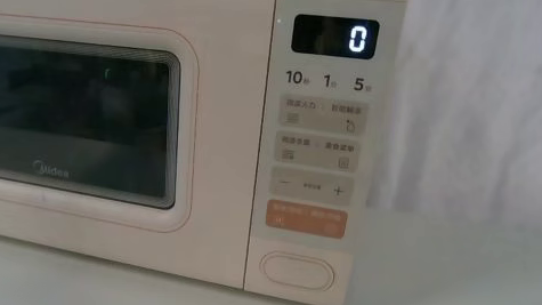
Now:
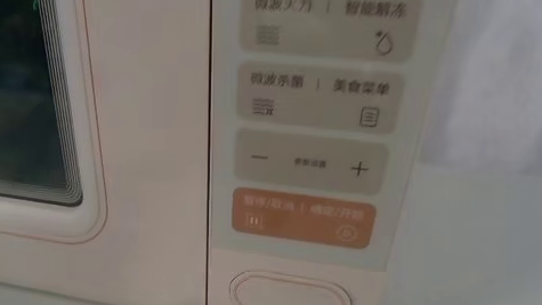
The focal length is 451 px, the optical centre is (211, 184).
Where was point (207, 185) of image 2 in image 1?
[253, 197]
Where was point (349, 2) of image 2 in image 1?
[333, 105]
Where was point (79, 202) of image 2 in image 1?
[172, 206]
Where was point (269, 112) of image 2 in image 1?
[291, 157]
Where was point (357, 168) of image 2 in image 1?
[337, 190]
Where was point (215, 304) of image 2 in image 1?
[250, 275]
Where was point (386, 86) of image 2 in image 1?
[352, 147]
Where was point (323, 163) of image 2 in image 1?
[319, 187]
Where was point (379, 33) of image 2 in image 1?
[348, 121]
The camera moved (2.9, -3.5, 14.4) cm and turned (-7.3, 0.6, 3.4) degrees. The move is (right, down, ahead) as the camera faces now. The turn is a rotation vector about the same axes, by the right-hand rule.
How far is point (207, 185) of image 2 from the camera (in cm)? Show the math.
Same point in image 1: (253, 197)
Lens distortion: small
Without the rotation = (253, 197) rotated by (7.3, -0.6, -3.4) degrees = (247, 137)
Disparity in y = 137 - 185 = -48 px
Pixels from centre = 137 - 184 = -47 px
Depth = (focal length · move down - pixels from centre · move ahead) / disparity = (451 · (-3.5) - (-47) · 14.4) / (-48) = (-1578.5 - (-676.8)) / (-48) = -901.7 / (-48) = 18.8 cm
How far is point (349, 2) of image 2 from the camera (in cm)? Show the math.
Same point in image 1: (333, 105)
Lens distortion: small
Without the rotation = (333, 105) rotated by (7.3, -0.6, -3.4) degrees = (325, 37)
Disparity in y = 37 - 2 = 35 px
Pixels from centre = 37 - 184 = -147 px
Depth = (focal length · move down - pixels from centre · move ahead) / disparity = (451 · (-3.5) - (-147) · 14.4) / 35 = (-1578.5 - (-2116.8)) / 35 = 538.3 / 35 = 15.4 cm
